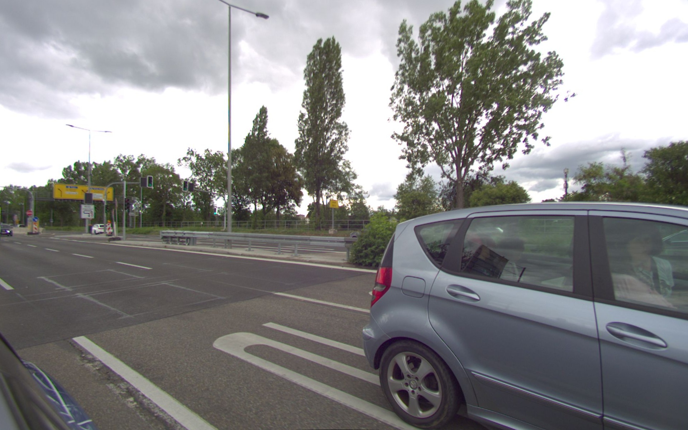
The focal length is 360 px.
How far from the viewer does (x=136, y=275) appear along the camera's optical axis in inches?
399

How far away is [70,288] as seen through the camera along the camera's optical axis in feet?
26.6

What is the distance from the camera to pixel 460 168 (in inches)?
1318

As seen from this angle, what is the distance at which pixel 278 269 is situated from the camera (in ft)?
35.4

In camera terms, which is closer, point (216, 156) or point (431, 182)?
point (431, 182)

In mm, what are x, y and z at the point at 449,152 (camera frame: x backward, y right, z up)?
(-32124, 10002, 5329)

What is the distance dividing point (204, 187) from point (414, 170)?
142 feet

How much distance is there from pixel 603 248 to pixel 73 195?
7904 centimetres

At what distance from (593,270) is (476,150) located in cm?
3390

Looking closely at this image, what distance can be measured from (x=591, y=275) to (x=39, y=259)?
19.7 metres

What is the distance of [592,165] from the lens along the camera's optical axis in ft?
91.8

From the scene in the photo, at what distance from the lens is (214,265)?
1207 centimetres

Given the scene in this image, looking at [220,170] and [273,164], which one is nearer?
[273,164]

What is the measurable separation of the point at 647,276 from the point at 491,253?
1.94m

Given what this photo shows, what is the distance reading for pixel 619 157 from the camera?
26213 mm

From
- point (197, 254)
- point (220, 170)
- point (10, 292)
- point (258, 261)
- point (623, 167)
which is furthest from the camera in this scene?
point (220, 170)

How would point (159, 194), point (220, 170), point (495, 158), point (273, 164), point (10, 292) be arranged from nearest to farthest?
point (10, 292) < point (495, 158) < point (273, 164) < point (220, 170) < point (159, 194)

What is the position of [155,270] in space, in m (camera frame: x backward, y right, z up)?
(-11.01, -5.64, -1.69)

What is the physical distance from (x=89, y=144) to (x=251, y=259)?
35.5m

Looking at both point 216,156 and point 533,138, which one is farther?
point 216,156

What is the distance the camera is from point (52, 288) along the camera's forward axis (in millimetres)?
8199

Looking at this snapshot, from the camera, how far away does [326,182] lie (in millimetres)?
37583

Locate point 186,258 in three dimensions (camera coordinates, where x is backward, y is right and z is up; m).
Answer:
(-14.91, -6.36, -1.79)
